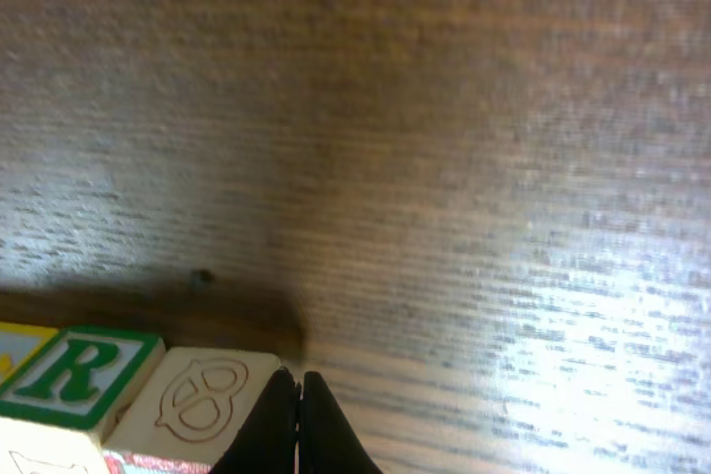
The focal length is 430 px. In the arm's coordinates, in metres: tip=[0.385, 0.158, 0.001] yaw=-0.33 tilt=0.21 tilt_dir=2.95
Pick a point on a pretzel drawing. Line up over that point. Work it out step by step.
Pretzel drawing: at (200, 394)
Going straight down, the gripper lands at: (302, 365)
Error right in the image ≈ -0.020 m
Error up in the image ≈ 0.002 m
Image right, in the arm's axes = (cos(yaw), sin(yaw)) = (cos(-0.33), sin(-0.33)) = (0.946, -0.324)
Image up, in the arm's axes = (-sin(yaw), cos(yaw)) = (0.324, 0.946)
Move = error right * image right + error up * image up = -0.020 * (0.946, -0.324) + 0.002 * (0.324, 0.946) = (-0.018, 0.008) m
New position = tip + move = (0.385, 0.158) + (-0.018, 0.008) = (0.367, 0.166) m
Length of the move = sqrt((-0.018)^2 + 0.008^2) = 0.01970 m
Lined up before moving (within 0.02 m)? 0.01970 < 0.02, so yes
